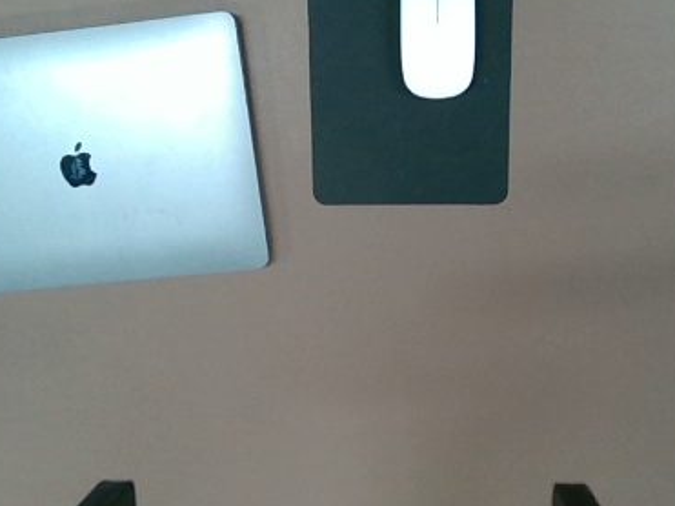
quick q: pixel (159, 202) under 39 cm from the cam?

no

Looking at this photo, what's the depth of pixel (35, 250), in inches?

approx. 25.1 in

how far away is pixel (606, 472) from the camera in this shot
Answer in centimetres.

approx. 63.4 cm

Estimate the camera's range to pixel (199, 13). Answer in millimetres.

approx. 576 mm

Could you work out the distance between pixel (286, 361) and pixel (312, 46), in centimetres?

approx. 27.5 cm

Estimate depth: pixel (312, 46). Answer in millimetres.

approx. 580 mm

